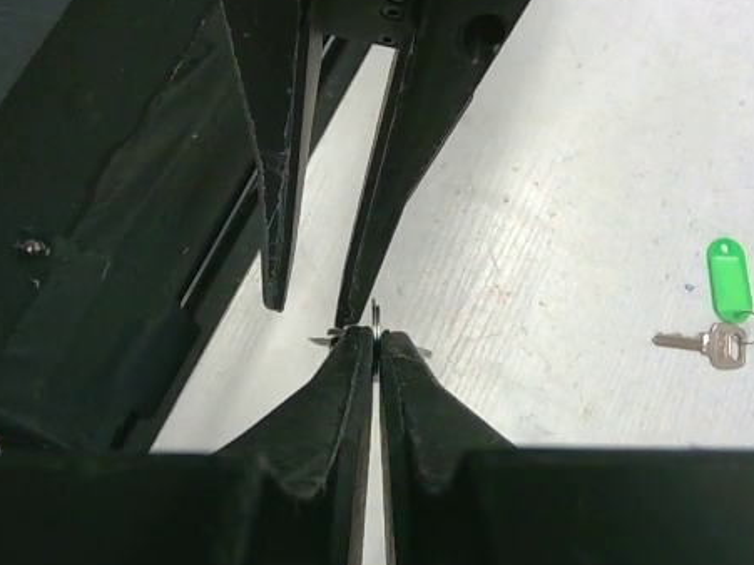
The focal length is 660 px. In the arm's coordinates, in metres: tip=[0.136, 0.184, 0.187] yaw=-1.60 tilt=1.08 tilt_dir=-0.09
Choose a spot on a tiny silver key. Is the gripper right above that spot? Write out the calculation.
Tiny silver key: at (723, 343)
Spot straight below the gripper: (337, 380)
Error right in the picture ~ 0.212 m
Error up in the picture ~ 0.021 m
Picture right, in the arm's axes = (cos(yaw), sin(yaw)) = (cos(-1.60), sin(-1.60)) = (-0.029, -1.000)
Picture up, in the arm's axes = (-sin(yaw), cos(yaw)) = (1.000, -0.029)
Move = error right * picture right + error up * picture up = 0.212 * (-0.029, -1.000) + 0.021 * (1.000, -0.029) = (0.015, -0.213) m
New position = tip + move = (0.136, 0.184) + (0.015, -0.213) = (0.151, -0.029) m
Distance to move = sqrt(0.015**2 + (-0.213)**2) = 0.214 m
Lined up (within 0.02 m)? 0.214 >= 0.02, so no
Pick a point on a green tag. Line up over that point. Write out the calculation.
Green tag: at (728, 261)
Spot straight below the gripper: (337, 380)
Error right in the picture ~ 0.220 m
Error up in the picture ~ 0.068 m
Picture right, in the arm's axes = (cos(yaw), sin(yaw)) = (cos(-1.60), sin(-1.60)) = (-0.029, -1.000)
Picture up, in the arm's axes = (-sin(yaw), cos(yaw)) = (1.000, -0.029)
Move = error right * picture right + error up * picture up = 0.220 * (-0.029, -1.000) + 0.068 * (1.000, -0.029) = (0.062, -0.222) m
New position = tip + move = (0.136, 0.184) + (0.062, -0.222) = (0.198, -0.038) m
Distance to move = sqrt(0.062**2 + (-0.222)**2) = 0.230 m
Lined up already (within 0.02 m)? 0.230 >= 0.02, so no
